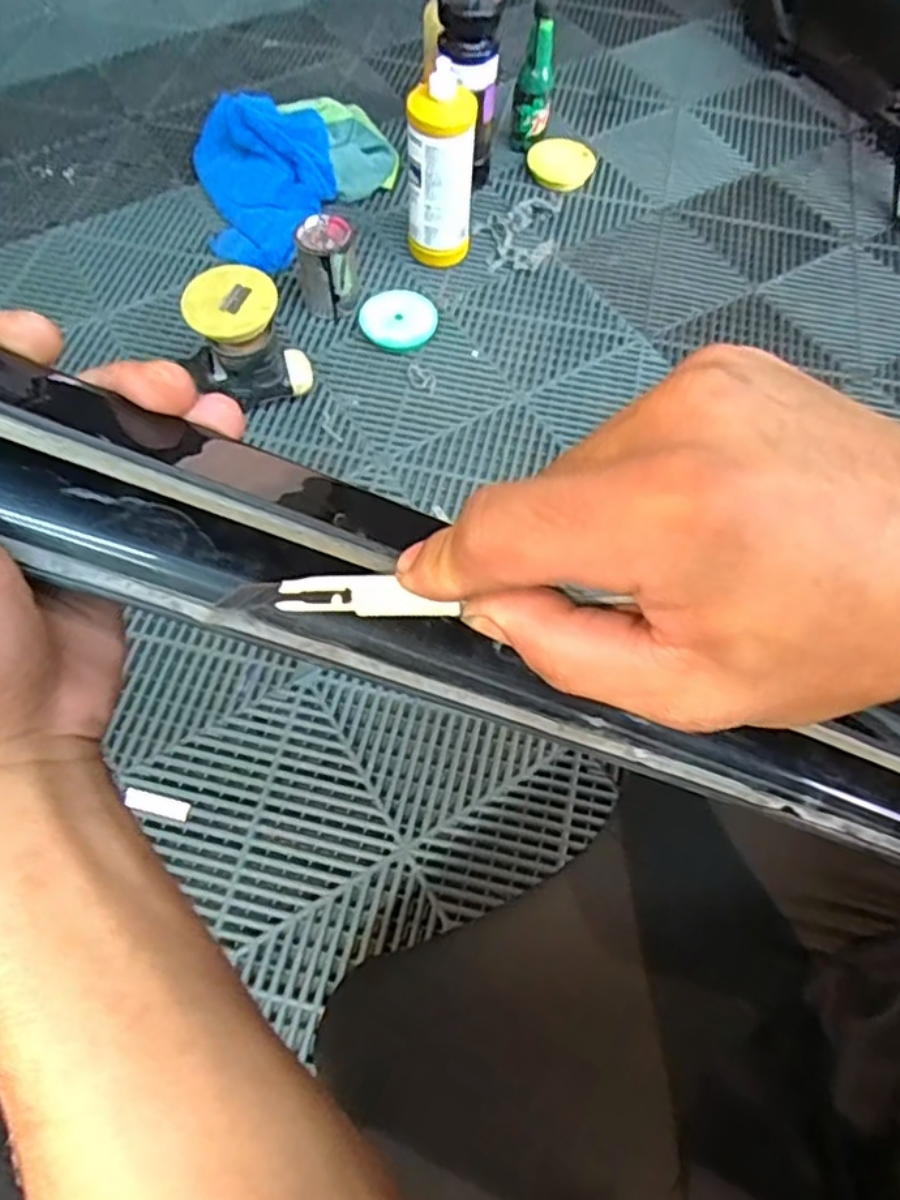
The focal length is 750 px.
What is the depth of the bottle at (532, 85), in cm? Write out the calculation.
Edges: (541, 0), (525, 152)
True size ≈ 22.5 cm
Size in the image = √((541 - 525)² + (152 - 0)²) = 153 px
Depth = focal length × true size / size in the image = 750 × 22.5 / 153 = 110.3 cm
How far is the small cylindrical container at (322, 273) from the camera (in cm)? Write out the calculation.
Edges: (322, 212), (329, 319)
True size ≈ 13.7 cm
Size in the image = √((329 - 322)² + (319 - 212)²) = 107 px
Depth = focal length × true size / size in the image = 750 × 13.7 / 107 = 96.0 cm
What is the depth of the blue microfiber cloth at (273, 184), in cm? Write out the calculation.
Edges: (264, 96), (265, 272)
True size ≈ 24.8 cm
Size in the image = √((265 - 264)² + (272 - 96)²) = 176 px
Depth = focal length × true size / size in the image = 750 × 24.8 / 176 = 105.7 cm
